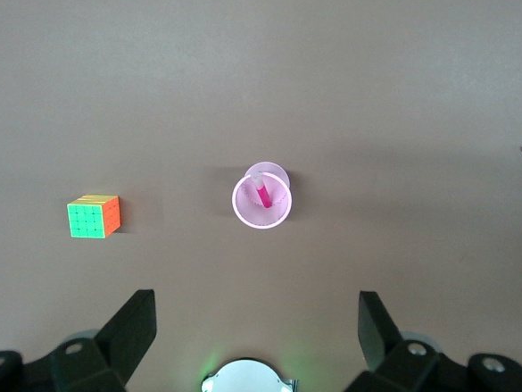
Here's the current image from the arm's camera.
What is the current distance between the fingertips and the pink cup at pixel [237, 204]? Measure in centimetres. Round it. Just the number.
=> 38
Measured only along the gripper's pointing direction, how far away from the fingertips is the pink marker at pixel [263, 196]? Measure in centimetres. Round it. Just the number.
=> 44
